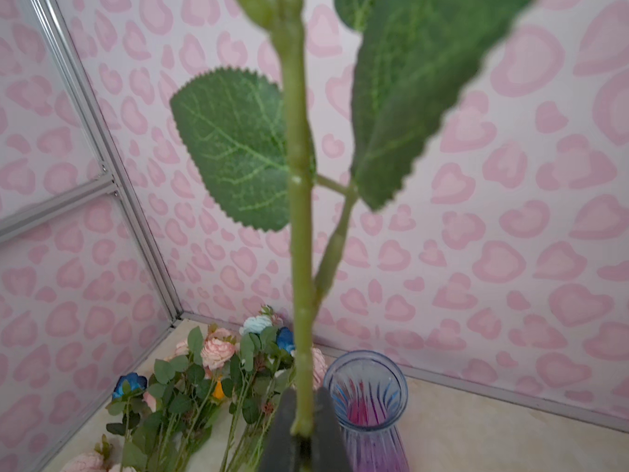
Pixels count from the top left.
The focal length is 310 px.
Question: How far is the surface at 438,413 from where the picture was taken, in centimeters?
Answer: Around 56.4 centimeters.

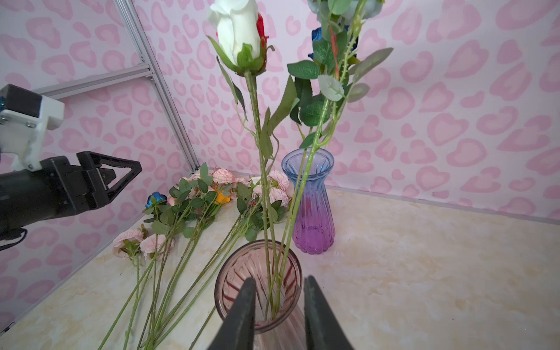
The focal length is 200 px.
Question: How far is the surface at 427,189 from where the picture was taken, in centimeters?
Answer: Around 54.3 centimeters.

